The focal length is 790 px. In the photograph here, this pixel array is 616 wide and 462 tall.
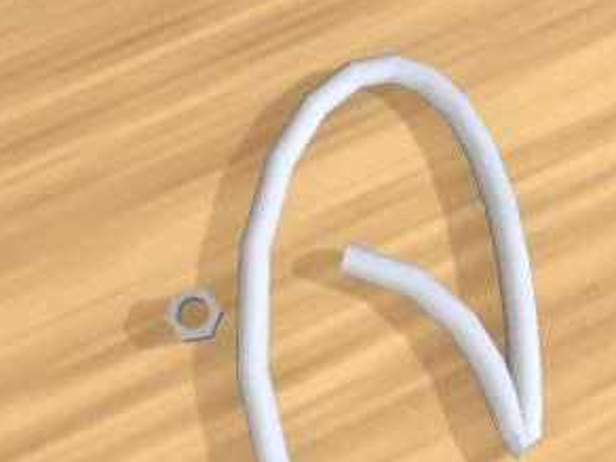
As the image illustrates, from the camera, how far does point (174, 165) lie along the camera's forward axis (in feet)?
0.541

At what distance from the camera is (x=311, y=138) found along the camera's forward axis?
16.7 cm

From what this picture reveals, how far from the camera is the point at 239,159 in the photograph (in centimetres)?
16.6

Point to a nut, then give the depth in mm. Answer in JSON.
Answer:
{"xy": [182, 302], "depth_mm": 153}

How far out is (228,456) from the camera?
15.0 centimetres

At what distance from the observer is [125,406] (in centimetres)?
15.2

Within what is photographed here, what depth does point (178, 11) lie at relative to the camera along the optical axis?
6.87 inches
